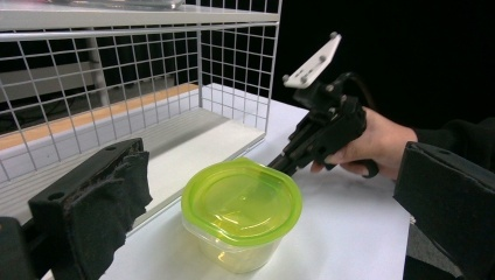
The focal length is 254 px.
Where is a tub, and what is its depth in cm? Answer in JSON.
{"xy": [242, 202], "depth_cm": 23.5}
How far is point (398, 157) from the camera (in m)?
0.285
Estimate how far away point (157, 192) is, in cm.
29.0
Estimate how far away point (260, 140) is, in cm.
43.7
